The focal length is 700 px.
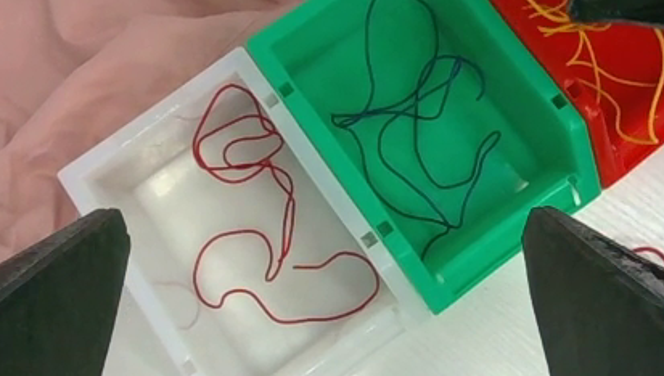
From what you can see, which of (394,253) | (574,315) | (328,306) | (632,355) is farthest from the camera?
(328,306)

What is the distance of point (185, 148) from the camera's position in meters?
0.44

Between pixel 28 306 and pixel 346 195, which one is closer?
pixel 28 306

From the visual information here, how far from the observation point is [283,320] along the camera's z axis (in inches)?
16.48

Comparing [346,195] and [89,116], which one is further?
[89,116]

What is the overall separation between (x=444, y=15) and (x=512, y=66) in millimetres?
61

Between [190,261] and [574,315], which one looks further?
[190,261]

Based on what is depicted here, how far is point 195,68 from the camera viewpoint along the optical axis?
398 millimetres

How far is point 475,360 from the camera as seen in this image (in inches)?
16.79

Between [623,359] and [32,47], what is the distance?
42.5 centimetres

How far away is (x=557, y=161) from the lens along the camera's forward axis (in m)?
0.40

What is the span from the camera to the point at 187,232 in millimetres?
437

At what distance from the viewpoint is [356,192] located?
1.177 feet

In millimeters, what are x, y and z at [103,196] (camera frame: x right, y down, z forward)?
(-127, 4, 386)

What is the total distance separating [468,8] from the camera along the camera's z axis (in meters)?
0.37

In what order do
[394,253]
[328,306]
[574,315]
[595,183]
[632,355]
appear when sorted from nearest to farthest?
[632,355]
[574,315]
[394,253]
[595,183]
[328,306]

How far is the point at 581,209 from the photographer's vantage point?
0.40m

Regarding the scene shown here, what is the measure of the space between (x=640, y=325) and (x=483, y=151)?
1.127 ft

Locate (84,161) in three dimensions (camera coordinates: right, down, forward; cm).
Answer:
(-13.2, -1.5, 36.9)

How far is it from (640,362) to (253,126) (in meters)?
0.36

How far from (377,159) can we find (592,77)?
0.458 ft

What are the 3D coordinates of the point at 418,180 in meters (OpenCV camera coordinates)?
(0.053, -0.005, 0.431)

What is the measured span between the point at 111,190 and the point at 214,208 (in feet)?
0.21
